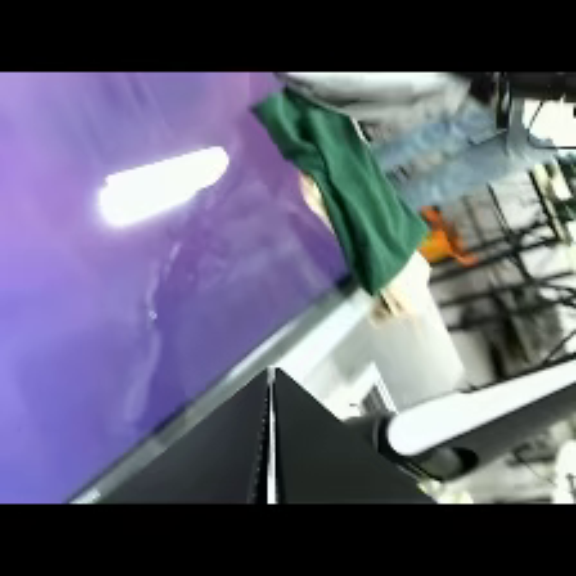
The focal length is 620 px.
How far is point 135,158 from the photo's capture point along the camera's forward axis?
64.5 cm

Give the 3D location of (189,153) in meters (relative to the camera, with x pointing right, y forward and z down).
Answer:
(-0.092, 0.718, -0.168)

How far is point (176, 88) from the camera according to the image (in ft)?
2.41

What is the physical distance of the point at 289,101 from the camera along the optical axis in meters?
0.87

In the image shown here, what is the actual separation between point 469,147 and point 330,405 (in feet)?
5.53

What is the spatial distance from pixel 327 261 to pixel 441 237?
5.975 ft

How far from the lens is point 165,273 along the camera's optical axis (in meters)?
0.63

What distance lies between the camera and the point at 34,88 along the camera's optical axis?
0.57 m

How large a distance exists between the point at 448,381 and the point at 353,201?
1.417 ft

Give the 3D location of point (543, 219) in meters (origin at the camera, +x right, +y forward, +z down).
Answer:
(1.083, 2.428, -0.306)

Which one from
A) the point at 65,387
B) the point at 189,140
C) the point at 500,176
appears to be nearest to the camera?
the point at 65,387

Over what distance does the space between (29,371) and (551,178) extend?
2407mm

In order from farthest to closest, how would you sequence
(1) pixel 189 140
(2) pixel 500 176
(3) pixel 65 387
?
(2) pixel 500 176, (1) pixel 189 140, (3) pixel 65 387

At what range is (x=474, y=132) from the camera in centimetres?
214.8

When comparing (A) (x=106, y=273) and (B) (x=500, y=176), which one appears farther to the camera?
(B) (x=500, y=176)

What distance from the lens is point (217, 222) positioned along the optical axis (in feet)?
2.37

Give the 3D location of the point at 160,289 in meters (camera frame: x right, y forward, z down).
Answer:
(-0.107, 0.617, -0.008)

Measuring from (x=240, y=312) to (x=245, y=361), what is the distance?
5.7cm

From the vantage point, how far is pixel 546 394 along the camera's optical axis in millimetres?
617

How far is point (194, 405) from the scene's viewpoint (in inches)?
24.43

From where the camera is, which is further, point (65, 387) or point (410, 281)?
point (410, 281)

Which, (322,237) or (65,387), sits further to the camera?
(322,237)

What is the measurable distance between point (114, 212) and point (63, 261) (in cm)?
8.9
